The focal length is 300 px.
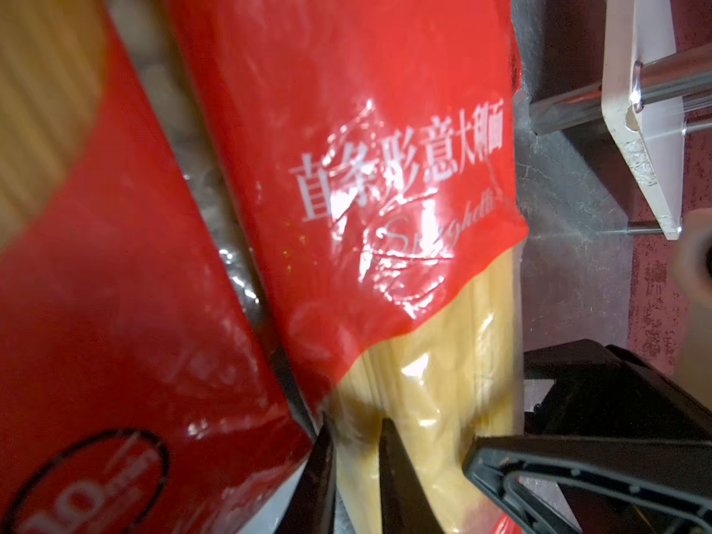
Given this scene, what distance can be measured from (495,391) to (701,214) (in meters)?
0.10

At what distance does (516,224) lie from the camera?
91 mm

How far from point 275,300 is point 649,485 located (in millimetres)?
120

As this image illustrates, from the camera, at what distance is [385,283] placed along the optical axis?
0.07m

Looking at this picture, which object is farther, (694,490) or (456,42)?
(694,490)

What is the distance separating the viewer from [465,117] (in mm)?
67

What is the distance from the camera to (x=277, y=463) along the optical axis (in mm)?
79

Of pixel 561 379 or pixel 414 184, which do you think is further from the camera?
pixel 561 379

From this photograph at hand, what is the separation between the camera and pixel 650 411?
12.2cm

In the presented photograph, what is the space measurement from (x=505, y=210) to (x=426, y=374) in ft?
0.16

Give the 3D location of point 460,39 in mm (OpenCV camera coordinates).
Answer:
(22, -44, 62)

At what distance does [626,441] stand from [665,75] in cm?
21.8

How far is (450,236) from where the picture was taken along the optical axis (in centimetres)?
7.5

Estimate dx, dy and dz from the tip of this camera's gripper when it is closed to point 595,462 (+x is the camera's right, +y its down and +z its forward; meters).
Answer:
(0.076, 0.007, 0.000)

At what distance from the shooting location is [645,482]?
89mm

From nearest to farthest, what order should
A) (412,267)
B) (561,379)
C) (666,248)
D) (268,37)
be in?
(268,37) < (412,267) < (561,379) < (666,248)

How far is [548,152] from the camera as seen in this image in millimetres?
278

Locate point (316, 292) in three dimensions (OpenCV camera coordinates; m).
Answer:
(-0.009, 0.005, 0.069)

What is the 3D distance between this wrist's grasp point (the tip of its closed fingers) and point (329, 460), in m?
0.02

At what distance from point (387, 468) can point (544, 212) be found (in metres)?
0.28

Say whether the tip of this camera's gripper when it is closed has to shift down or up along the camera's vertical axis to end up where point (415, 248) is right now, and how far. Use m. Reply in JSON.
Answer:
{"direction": "up", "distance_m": 0.054}

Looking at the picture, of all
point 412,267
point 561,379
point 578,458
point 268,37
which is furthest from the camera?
point 561,379

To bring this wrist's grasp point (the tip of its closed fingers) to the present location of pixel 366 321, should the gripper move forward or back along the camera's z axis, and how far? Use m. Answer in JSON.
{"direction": "back", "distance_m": 0.021}

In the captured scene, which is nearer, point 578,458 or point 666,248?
point 578,458

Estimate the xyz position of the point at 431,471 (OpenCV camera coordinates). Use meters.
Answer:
(0.025, 0.064, 0.101)

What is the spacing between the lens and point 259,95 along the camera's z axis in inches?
2.02
